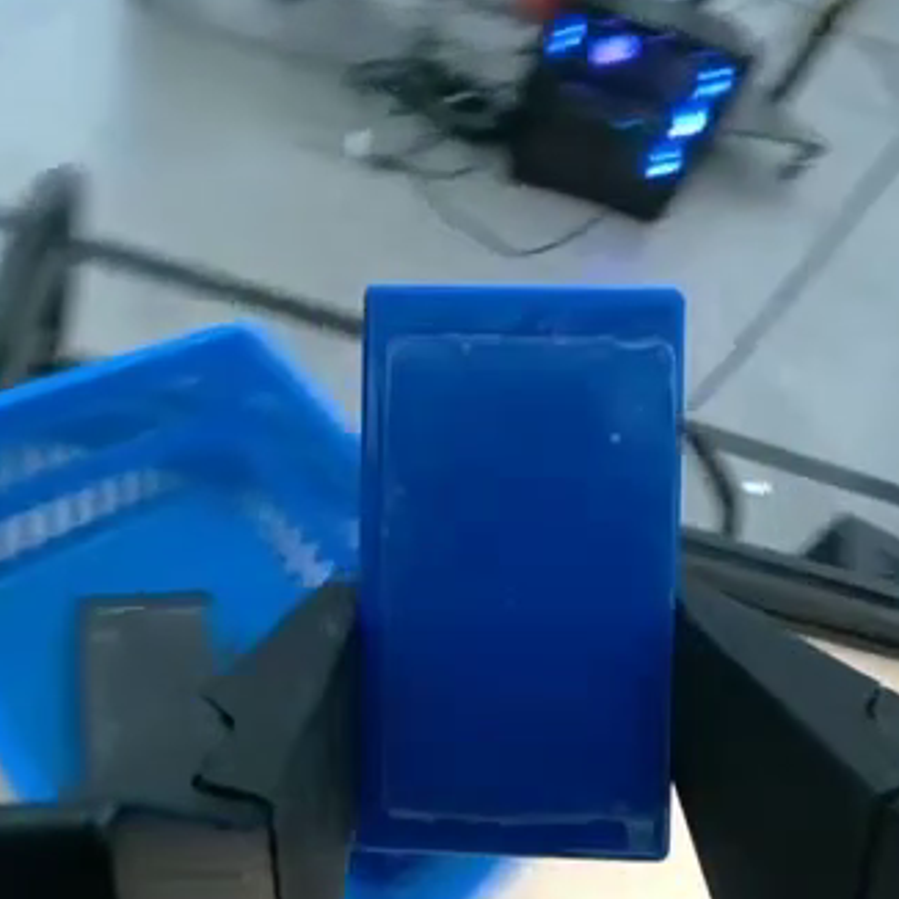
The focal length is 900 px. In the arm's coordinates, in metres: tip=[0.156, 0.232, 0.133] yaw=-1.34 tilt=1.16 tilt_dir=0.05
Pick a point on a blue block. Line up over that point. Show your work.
Blue block: at (522, 569)
Spot straight below the gripper: (500, 609)
Gap right in the picture ≈ -0.005 m, after correcting for the viewing angle (in raw pixels, the point is right of the landing spot)
Gap up in the picture ≈ -0.006 m, after correcting for the viewing angle (in raw pixels, the point is above the landing spot)
Picture right, in the arm's axes = (cos(yaw), sin(yaw)) = (cos(-1.34), sin(-1.34)) = (0.229, -0.973)
Picture up, in the arm's axes = (-sin(yaw), cos(yaw)) = (0.973, 0.229)
Move = gap right * picture right + gap up * picture up = -0.005 * (0.229, -0.973) + (-0.006) * (0.973, 0.229) = (-0.007, 0.003) m
Target = tip + move = (0.156, 0.232) + (-0.007, 0.003) = (0.149, 0.235) m
Length of the move = sqrt((-0.007)^2 + 0.003^2) = 0.008 m
Lined up already (within 0.02 m)? 0.008 < 0.02, so yes
